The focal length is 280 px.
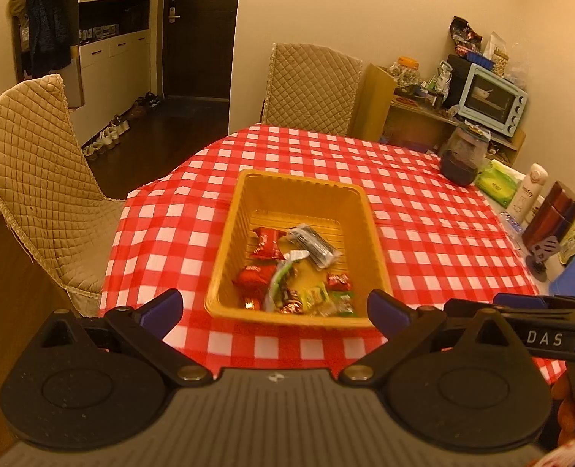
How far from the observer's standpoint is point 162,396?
0.049m

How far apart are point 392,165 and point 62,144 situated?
3.272ft

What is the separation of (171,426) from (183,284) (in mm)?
344

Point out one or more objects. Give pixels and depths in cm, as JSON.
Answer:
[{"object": "yellow tray", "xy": [374, 244], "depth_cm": 38.4}]

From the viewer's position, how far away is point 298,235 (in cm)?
43.1

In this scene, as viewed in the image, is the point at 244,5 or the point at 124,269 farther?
the point at 244,5

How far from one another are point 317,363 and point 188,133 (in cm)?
236.1

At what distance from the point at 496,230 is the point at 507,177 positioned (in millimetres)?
246

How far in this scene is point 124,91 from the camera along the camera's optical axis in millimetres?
2143

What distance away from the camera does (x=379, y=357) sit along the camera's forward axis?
6.8cm

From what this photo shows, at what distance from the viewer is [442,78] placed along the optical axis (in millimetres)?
1176

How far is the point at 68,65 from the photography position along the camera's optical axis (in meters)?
1.319

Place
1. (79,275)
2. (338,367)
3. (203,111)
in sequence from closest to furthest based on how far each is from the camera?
(338,367) → (79,275) → (203,111)

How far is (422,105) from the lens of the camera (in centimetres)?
116.6

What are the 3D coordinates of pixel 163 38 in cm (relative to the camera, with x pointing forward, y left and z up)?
(239.0, 136.4, 217.8)

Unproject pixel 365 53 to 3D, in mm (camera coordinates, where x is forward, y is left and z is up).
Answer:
(1242, -423, 949)

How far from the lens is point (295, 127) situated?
4.344 feet

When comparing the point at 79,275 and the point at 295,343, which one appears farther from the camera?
the point at 79,275
